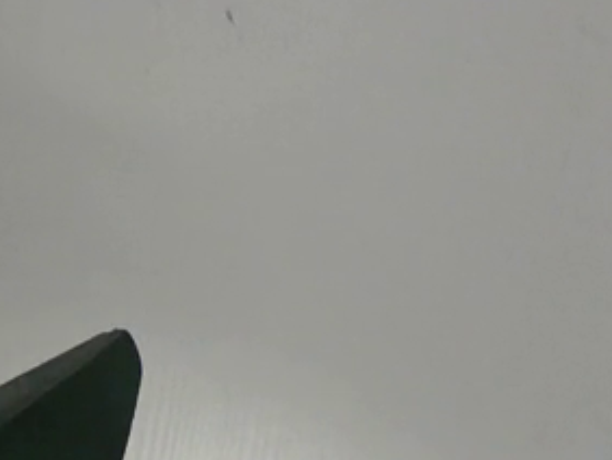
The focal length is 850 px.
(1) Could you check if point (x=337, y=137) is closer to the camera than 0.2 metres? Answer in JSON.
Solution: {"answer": false}
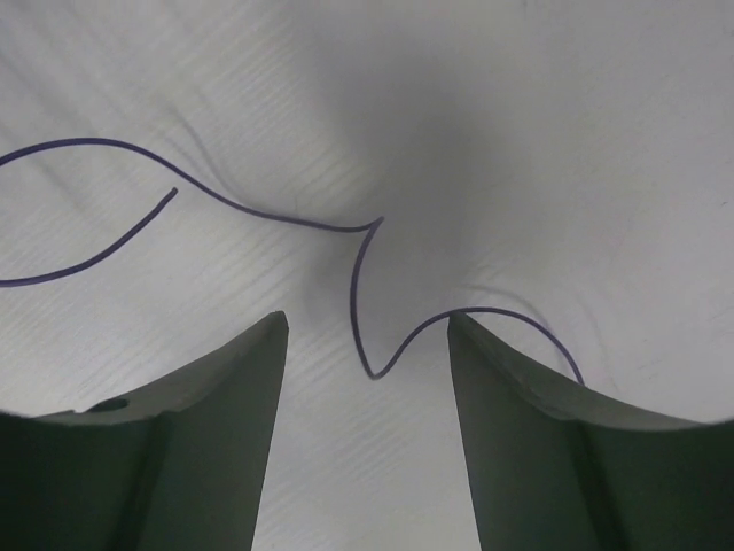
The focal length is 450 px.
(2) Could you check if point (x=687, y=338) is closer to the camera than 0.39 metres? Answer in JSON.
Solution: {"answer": true}
